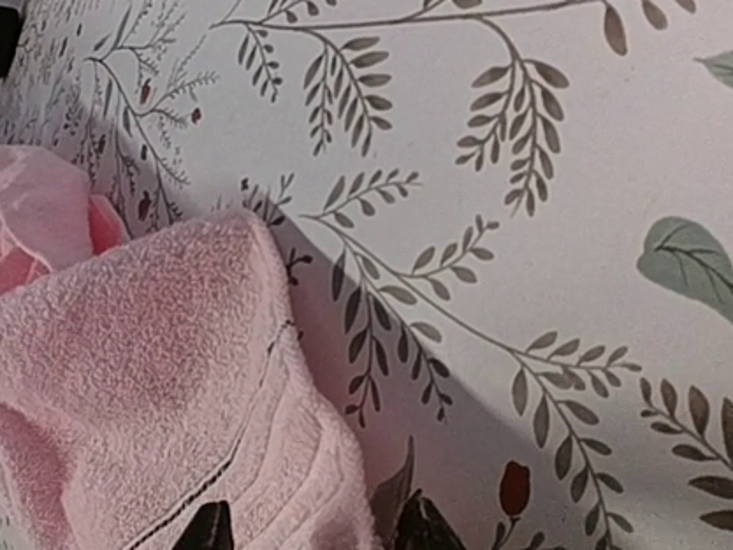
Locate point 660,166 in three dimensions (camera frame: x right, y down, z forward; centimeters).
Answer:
(4.7, -1.6, 8.7)

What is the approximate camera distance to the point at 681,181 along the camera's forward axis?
0.084 m

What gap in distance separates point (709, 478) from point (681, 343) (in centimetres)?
2.1

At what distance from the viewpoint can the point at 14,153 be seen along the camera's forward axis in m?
0.275

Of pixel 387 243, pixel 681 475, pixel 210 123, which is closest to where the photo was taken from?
pixel 681 475

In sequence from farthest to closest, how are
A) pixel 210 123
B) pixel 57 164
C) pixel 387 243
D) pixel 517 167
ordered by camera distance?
pixel 57 164 > pixel 210 123 > pixel 387 243 > pixel 517 167

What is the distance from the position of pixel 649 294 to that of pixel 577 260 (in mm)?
14

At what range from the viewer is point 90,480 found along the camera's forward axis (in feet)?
0.638

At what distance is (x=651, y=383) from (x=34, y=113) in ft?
1.596

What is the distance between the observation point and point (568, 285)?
0.097 m

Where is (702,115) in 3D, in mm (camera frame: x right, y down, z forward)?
(53, -24, 82)

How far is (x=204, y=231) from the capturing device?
160 millimetres

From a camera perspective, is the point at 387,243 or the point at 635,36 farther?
the point at 387,243

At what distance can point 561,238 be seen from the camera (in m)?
0.099

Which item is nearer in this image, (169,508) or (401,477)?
(401,477)

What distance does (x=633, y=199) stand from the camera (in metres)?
0.090

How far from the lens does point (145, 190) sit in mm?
226

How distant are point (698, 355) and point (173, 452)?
149mm

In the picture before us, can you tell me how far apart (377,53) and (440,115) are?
28 millimetres

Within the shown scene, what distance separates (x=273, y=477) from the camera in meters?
0.139

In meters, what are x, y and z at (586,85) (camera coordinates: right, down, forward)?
(0.039, -0.032, 0.097)

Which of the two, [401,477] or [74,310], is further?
[74,310]

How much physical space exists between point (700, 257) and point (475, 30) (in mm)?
65
